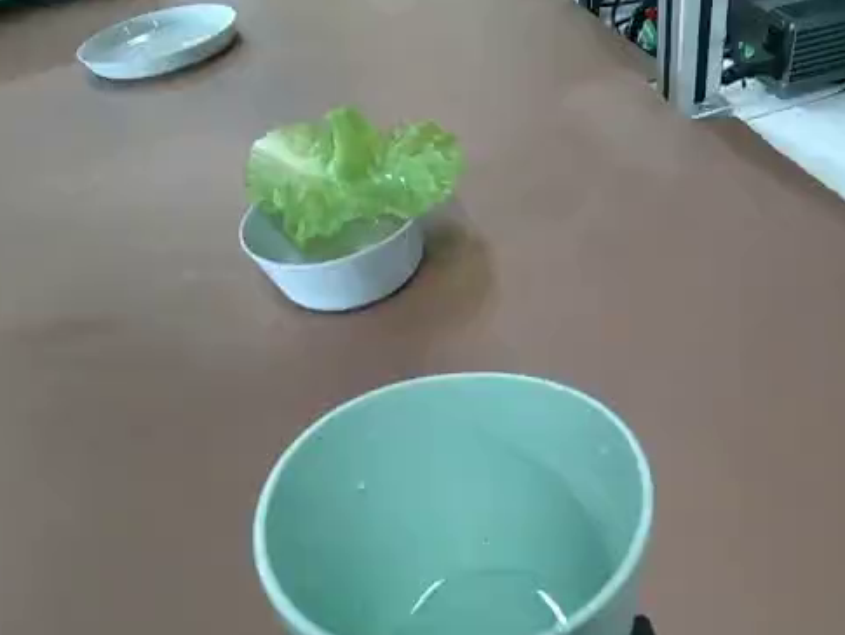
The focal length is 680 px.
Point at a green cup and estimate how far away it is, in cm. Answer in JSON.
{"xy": [455, 580], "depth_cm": 16.3}
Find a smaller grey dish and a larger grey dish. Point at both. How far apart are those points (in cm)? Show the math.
Smaller grey dish: at (330, 269), depth ~ 39.3 cm
Larger grey dish: at (159, 39), depth ~ 81.5 cm
Difference in the image plane ~ 49.0 cm
Depth difference = 81.5 - 39.3 = 42.2 cm
Total distance = sqrt(difference in the image plane**2 + depth difference**2) = sqrt(49.0**2 + 42.2**2) = 64.7 cm
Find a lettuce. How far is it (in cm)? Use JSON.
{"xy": [352, 171], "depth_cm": 43.9}
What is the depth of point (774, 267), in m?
0.412
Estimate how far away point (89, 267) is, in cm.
50.4
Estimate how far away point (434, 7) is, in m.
0.796
